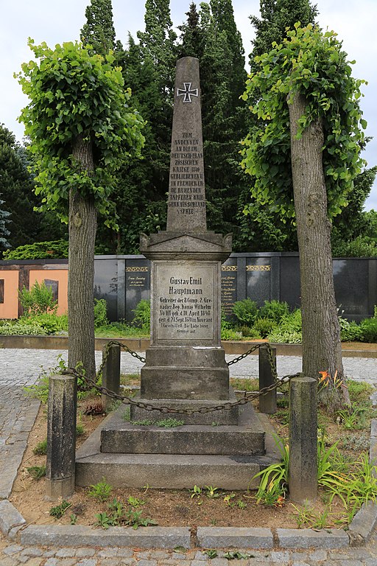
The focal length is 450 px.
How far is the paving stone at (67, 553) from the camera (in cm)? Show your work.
Endpoints: (56, 553), (76, 553)
Physical size ≈ 13.3 cm
Apparent size = 76 - 56 = 20 px
Distance = focal length * physical size / apparent size = 450 * 13.3 / 20 = 299.2 cm
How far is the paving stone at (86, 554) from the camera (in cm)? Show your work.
Endpoints: (75, 553), (95, 552)
Physical size ≈ 13.2 cm
Apparent size = sqrt((95 - 75)^2 + (553 - 552)^2) = 20 px
Distance = focal length * physical size / apparent size = 450 * 13.2 / 20 = 297.0 cm
